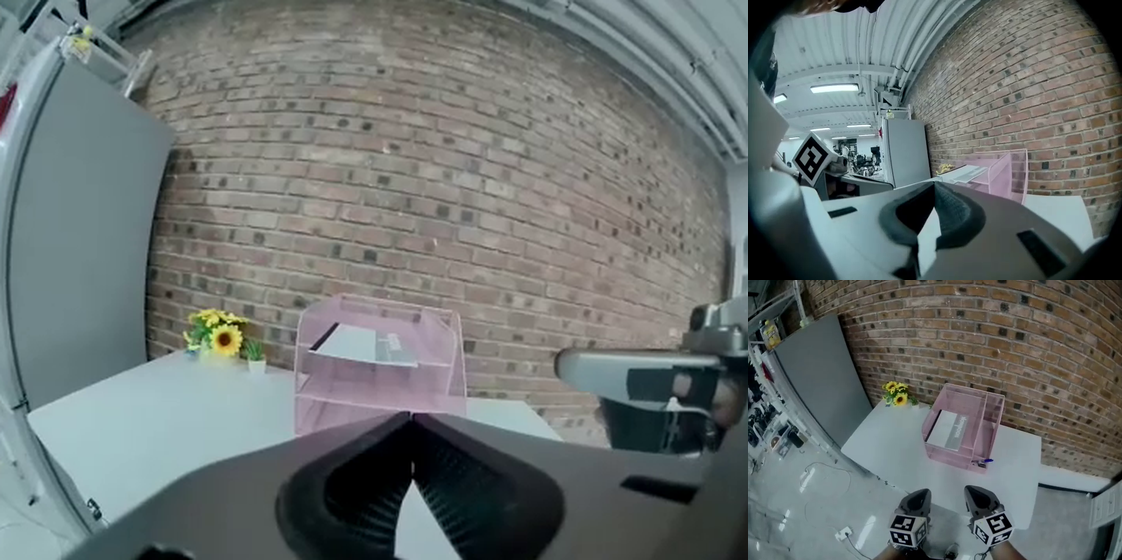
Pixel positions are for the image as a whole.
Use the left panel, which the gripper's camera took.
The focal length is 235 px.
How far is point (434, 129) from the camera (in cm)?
65.0
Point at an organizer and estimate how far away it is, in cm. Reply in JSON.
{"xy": [379, 381], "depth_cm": 37.7}
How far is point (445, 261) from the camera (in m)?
0.702
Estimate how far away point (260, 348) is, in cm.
63.2
